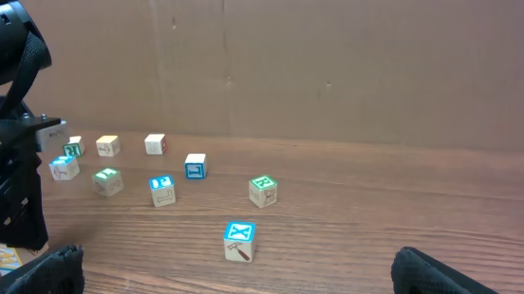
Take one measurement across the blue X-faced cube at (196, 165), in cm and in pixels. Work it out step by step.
Physical size ≈ 3.9 cm
Edges: (196, 154), (196, 178)
Size in pixels = 178 − 154 = 24 px
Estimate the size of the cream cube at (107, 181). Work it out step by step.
Physical size ≈ 4.1 cm
Edges: (95, 188), (121, 175)
Size in pixels = √((121 − 95)² + (188 − 175)²) = 29 px
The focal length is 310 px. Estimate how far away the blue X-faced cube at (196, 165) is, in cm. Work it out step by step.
Distance from the camera = focal length × physical size / size in pixels = 310 × 3.9 / 24 = 50.4 cm
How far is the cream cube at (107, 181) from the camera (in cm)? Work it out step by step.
Distance from the camera = focal length × physical size / size in pixels = 310 × 4.1 / 29 = 43.8 cm
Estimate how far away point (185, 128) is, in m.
0.669
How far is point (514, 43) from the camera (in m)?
0.485
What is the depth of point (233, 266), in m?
0.331
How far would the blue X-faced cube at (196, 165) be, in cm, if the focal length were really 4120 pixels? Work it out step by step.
Distance from the camera = focal length × physical size / size in pixels = 4120 × 3.9 / 24 = 669.5 cm
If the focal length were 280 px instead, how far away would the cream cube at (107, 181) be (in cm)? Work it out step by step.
Distance from the camera = focal length × physical size / size in pixels = 280 × 4.1 / 29 = 39.6 cm
